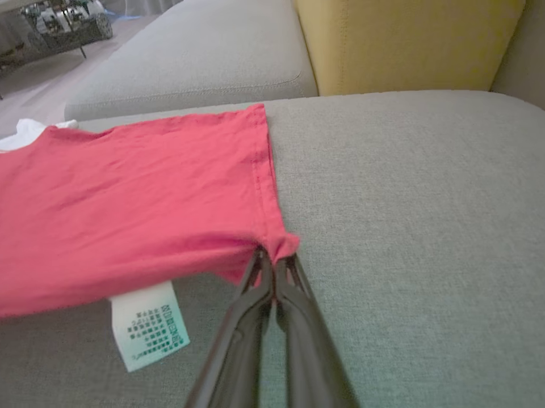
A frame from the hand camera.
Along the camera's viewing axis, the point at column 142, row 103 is 0.574 m out.
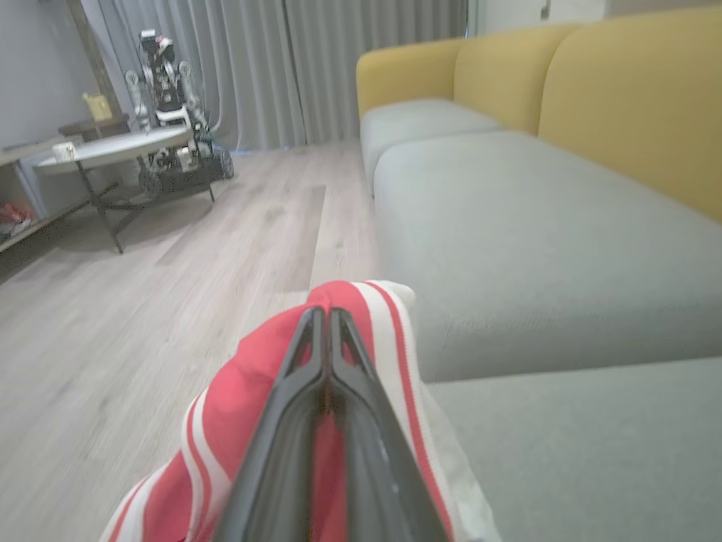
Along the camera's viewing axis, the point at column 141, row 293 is 1.345 m out.
